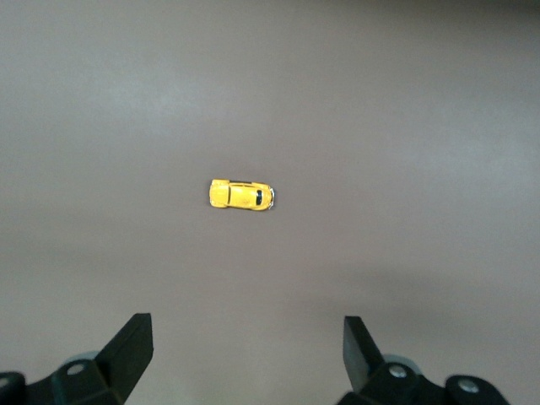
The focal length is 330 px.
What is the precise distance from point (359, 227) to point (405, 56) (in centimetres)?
29.6

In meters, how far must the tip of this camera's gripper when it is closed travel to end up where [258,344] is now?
0.49

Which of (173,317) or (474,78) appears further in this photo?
(173,317)

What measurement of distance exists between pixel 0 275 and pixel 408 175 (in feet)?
2.52

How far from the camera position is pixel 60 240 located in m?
0.59

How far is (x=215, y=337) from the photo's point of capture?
1.999 feet

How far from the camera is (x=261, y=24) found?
53.7cm

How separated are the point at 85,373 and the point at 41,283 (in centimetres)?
63.1

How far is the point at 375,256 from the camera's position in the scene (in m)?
0.58

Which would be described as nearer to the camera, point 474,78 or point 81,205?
point 474,78

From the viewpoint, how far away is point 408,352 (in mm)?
598

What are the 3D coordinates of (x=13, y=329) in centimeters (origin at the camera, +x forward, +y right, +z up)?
(61.8, -49.5, -24.0)

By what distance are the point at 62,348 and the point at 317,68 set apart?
0.70m

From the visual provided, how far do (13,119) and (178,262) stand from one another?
382 millimetres

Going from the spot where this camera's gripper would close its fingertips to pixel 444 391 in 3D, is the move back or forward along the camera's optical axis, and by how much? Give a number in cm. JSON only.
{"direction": "back", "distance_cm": 6.4}

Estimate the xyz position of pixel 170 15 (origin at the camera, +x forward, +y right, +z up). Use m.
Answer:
(0.540, -0.170, 0.314)

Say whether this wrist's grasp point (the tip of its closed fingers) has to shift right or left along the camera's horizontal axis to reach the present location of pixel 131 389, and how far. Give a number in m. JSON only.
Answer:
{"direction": "left", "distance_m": 0.044}

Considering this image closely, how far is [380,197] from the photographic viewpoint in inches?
22.32

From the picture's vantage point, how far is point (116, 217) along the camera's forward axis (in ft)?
1.92

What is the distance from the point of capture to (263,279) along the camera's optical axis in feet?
1.94

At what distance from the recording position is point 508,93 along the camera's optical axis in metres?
0.54

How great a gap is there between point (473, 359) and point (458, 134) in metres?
0.41

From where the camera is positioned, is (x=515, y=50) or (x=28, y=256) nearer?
(x=515, y=50)

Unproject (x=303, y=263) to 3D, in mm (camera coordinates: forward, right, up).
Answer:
(587, 56, -107)

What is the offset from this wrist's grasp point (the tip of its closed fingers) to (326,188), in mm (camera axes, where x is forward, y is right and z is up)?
(405, 106, 86)
